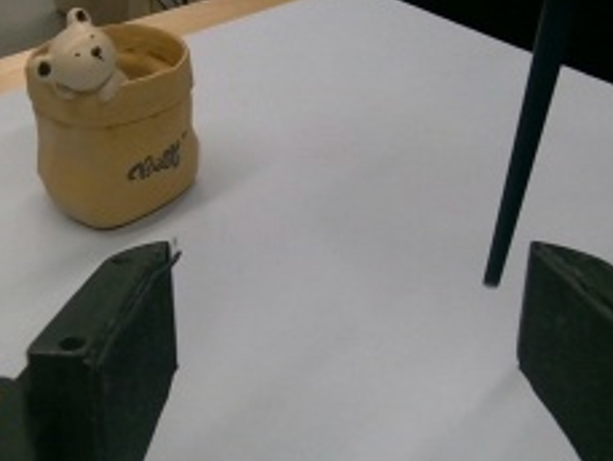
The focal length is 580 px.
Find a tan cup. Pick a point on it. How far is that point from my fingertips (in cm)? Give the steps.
Where the fingertips would meet: at (336, 287), depth ≈ 11.4 cm
Tan cup: at (119, 146), depth ≈ 27.0 cm
Ahead = object depth − fingertip depth = 27.0 − 11.4 = 15.6 cm
Right of the fingertips ≈ -8.8 cm
Down from the fingertips ≈ -5.5 cm
Total distance = √(ahead² + right² + down²) = √(15.6² + (-8.8)² + (-5.5)²) = 18.7 cm
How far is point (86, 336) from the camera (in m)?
0.07
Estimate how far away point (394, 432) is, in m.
0.22
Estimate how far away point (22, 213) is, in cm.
30.6
